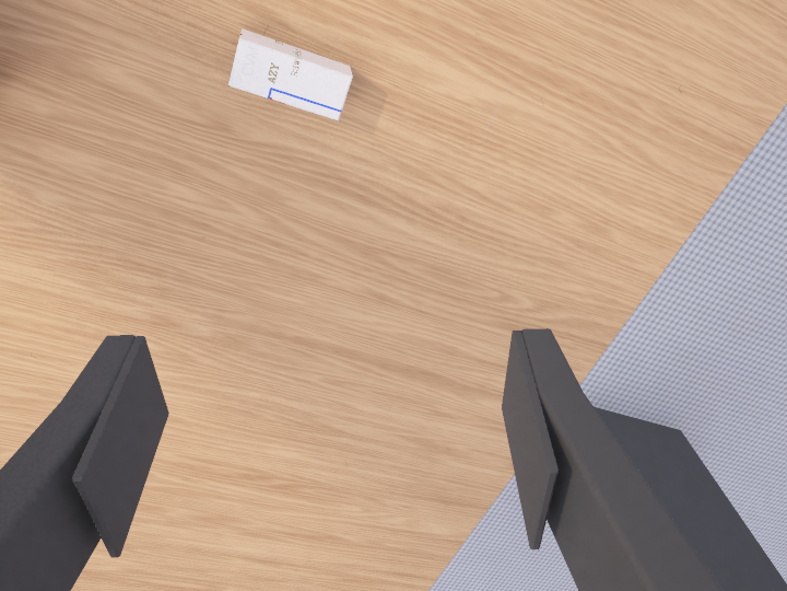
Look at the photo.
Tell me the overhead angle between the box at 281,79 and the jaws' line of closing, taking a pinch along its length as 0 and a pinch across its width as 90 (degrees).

21 deg.

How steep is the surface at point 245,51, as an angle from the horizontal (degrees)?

0 deg.

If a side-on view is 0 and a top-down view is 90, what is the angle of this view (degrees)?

56 deg.

